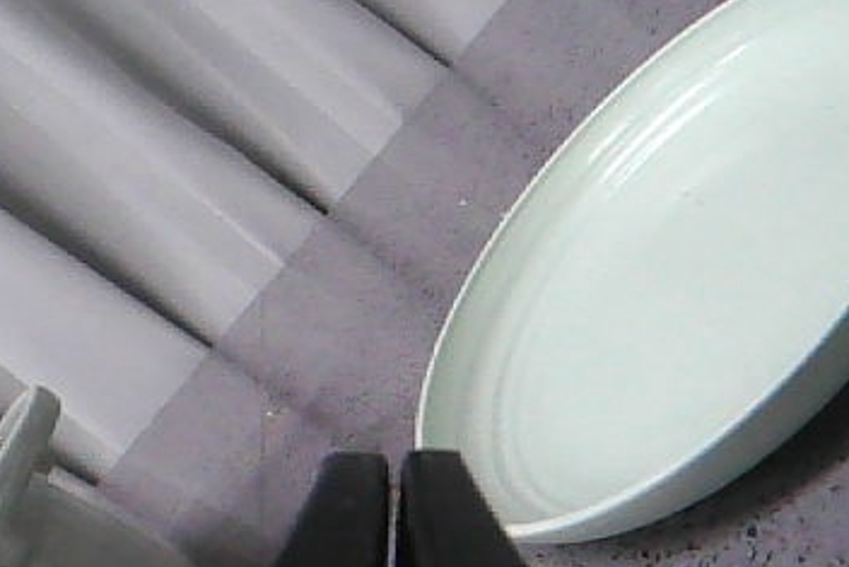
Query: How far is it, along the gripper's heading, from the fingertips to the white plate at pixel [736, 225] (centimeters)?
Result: 22.1 cm
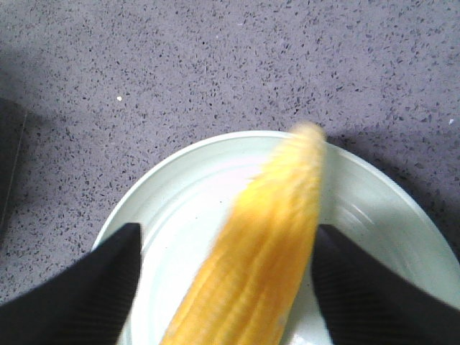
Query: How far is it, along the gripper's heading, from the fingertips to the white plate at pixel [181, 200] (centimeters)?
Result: 8.9 cm
